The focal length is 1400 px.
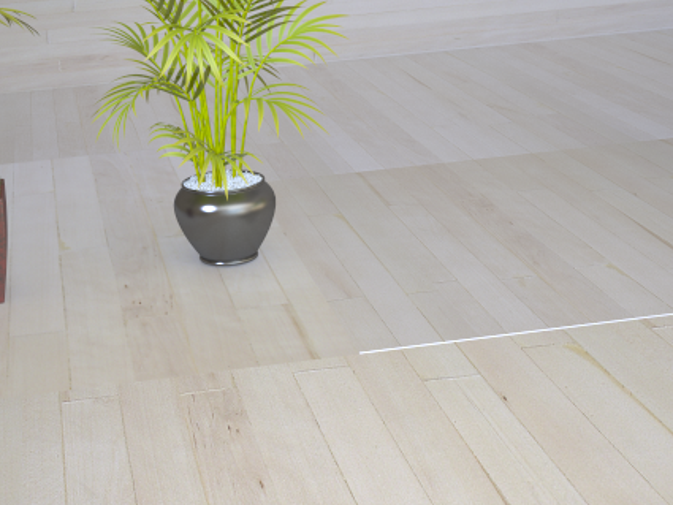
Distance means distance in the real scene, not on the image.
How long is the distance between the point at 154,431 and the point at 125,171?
2037mm

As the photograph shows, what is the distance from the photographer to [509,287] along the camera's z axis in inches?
160

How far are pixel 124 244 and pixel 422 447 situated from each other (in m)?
1.50

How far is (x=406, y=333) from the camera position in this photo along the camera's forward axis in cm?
375

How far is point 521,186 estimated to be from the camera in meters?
5.08

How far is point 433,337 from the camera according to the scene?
3706 mm

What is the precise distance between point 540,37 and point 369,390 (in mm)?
5520

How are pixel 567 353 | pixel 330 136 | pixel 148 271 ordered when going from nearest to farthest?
pixel 567 353, pixel 148 271, pixel 330 136

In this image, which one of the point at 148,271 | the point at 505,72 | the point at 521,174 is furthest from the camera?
the point at 505,72

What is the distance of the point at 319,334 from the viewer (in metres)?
3.04

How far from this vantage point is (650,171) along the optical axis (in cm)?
517

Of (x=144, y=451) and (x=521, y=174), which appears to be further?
(x=521, y=174)

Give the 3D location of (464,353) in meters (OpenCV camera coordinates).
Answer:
(0.26, 0.21, 2.89)

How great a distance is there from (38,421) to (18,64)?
5.02 m

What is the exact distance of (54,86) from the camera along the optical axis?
7448 millimetres

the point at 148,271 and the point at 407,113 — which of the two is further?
the point at 407,113

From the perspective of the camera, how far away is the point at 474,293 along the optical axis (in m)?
4.02

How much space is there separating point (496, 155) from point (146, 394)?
3.00 meters

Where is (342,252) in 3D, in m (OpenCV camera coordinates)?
(0.02, 0.00, 4.44)

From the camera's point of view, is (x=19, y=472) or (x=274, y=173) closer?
(x=19, y=472)

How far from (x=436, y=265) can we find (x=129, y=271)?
112cm

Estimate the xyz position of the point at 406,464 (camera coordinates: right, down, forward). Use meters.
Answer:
(0.12, 0.37, 2.42)

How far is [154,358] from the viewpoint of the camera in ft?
9.67
